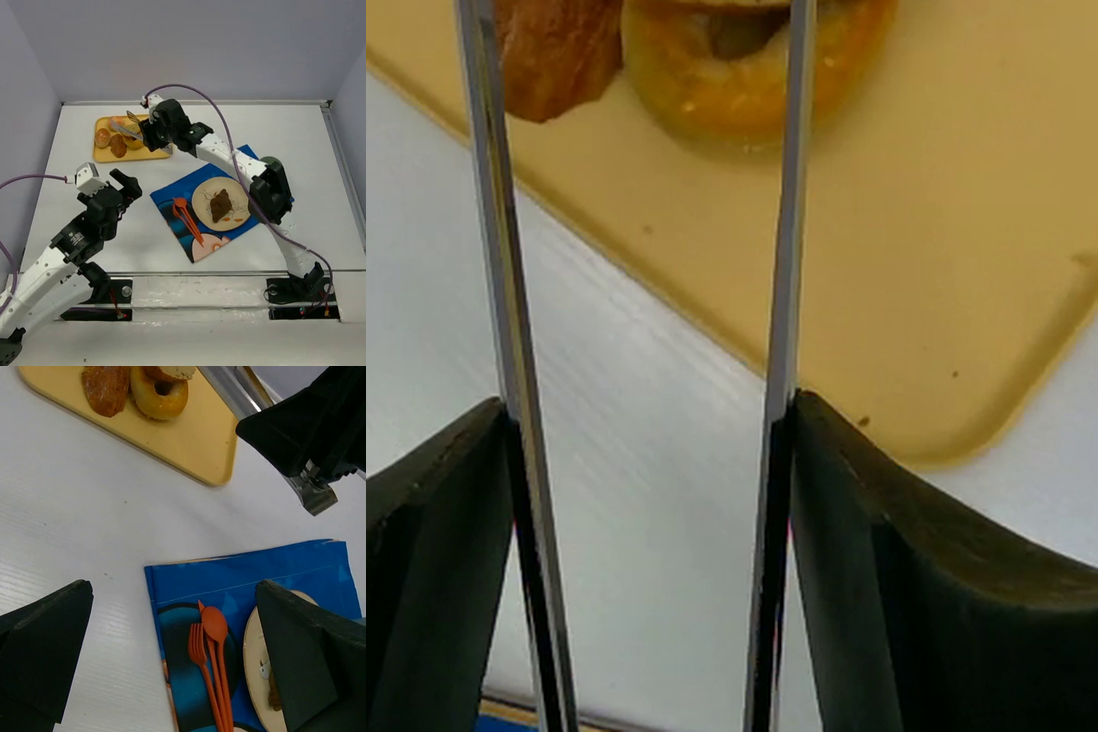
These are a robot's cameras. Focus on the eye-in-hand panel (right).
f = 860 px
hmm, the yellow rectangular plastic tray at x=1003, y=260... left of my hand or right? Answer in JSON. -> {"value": "right"}
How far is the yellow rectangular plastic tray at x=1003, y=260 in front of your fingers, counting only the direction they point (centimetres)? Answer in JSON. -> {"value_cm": 11.2}
